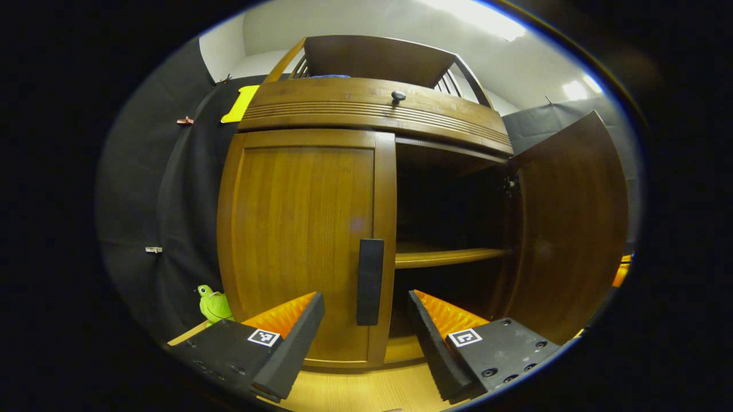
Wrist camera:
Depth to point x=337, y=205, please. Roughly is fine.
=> 245 mm
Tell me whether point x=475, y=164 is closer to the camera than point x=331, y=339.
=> No
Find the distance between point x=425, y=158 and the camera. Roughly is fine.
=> 341 mm
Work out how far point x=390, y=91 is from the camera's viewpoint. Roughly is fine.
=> 275 mm
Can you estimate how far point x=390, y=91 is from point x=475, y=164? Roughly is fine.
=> 247 mm
